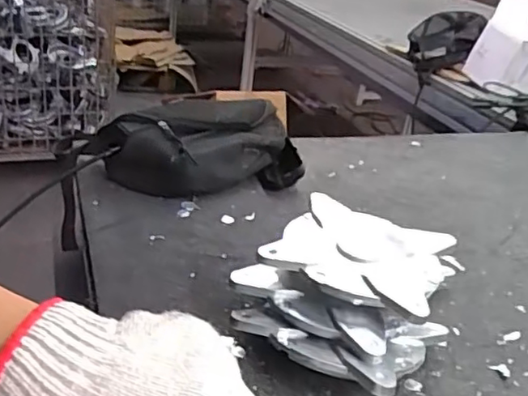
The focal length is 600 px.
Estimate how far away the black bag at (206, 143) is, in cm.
81.7
